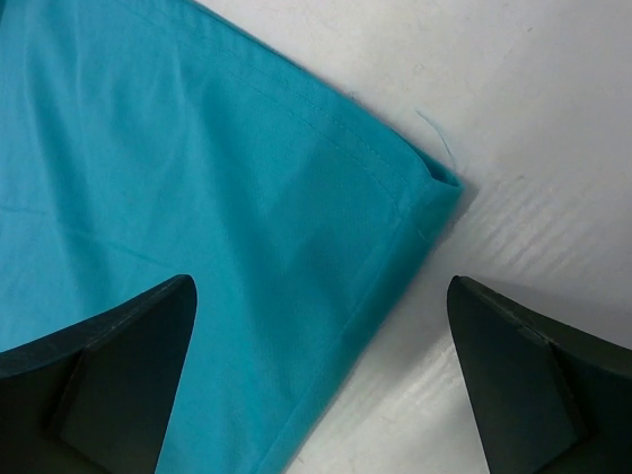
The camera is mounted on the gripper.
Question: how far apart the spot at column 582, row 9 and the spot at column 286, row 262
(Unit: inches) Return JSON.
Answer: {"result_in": 5.3}

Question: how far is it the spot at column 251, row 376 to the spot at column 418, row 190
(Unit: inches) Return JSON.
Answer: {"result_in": 4.3}

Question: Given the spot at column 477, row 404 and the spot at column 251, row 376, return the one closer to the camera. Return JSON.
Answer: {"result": "spot at column 477, row 404"}

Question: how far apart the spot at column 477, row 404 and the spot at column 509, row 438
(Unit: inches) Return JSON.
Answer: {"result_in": 0.8}

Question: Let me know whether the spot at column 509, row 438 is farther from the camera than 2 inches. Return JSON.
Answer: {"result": true}

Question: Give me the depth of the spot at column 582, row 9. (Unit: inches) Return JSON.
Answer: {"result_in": 5.1}

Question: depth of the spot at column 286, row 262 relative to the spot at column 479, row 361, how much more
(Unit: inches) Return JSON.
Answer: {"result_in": 2.7}

